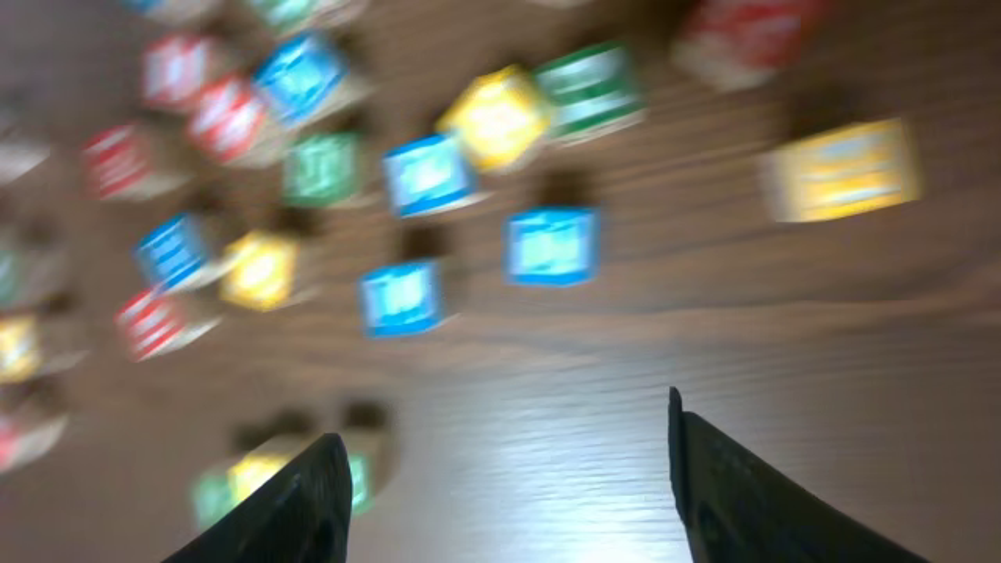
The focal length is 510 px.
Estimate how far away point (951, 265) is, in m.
0.204
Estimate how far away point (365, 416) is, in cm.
28.2
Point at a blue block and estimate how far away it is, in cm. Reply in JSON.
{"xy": [551, 232], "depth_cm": 21.2}
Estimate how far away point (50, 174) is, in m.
0.317
